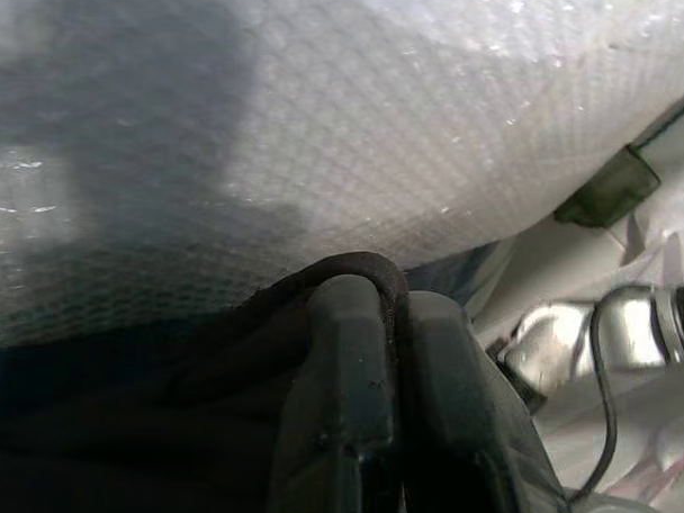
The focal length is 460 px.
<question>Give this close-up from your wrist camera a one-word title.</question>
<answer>Texture</answer>
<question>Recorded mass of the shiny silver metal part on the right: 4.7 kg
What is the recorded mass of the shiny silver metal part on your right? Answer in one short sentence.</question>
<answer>Its recorded mass is 4.7 kg.</answer>
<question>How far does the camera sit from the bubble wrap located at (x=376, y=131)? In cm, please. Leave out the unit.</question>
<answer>17.5</answer>
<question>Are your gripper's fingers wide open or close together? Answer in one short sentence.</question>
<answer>My gripper's fingers are close together.</answer>
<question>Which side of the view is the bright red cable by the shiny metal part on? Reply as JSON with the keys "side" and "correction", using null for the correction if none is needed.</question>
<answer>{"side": "right", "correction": "The cable by the shiny metal part is black, not bright red."}</answer>
